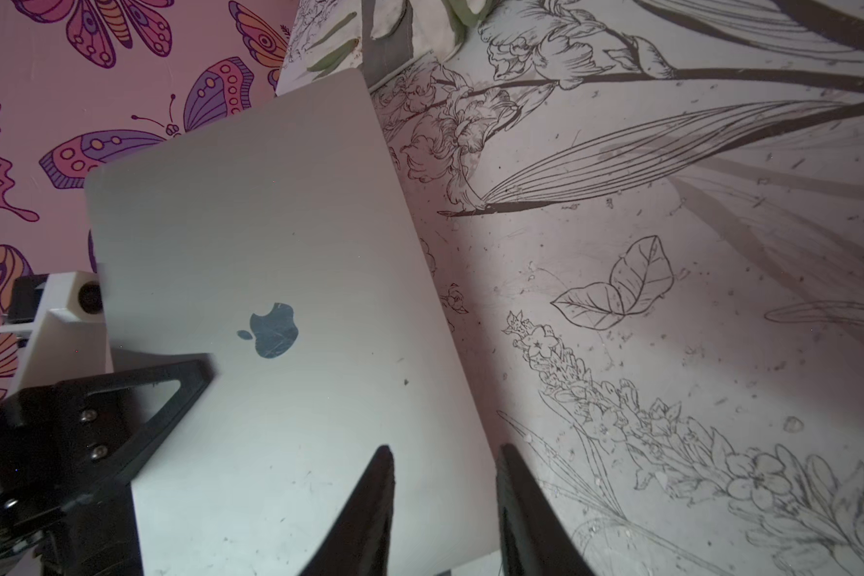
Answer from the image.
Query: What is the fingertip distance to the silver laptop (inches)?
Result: 7.3 inches
